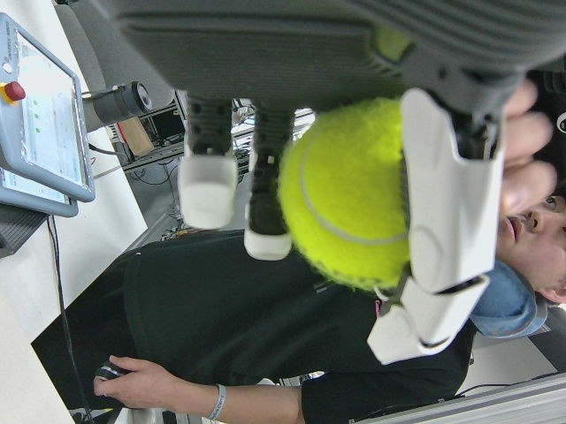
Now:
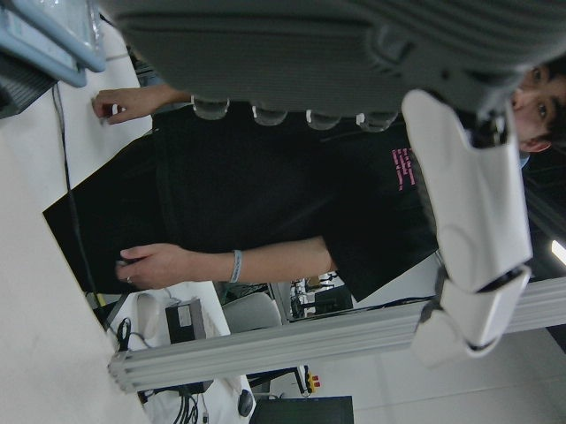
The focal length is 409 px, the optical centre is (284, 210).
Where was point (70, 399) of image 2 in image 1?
out of view
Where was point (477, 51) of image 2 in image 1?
on the gripper
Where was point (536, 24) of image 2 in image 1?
on the gripper
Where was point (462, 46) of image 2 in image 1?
on the gripper
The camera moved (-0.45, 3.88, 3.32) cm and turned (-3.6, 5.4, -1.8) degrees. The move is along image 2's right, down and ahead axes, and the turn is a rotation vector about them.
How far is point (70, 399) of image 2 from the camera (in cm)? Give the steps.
In image 1: out of view, so can't triangulate
Depth by eye ~ 56.4 cm
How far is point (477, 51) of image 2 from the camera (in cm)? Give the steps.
In image 1: it moves with the camera, so can't triangulate
Depth by eye ~ 7.7 cm
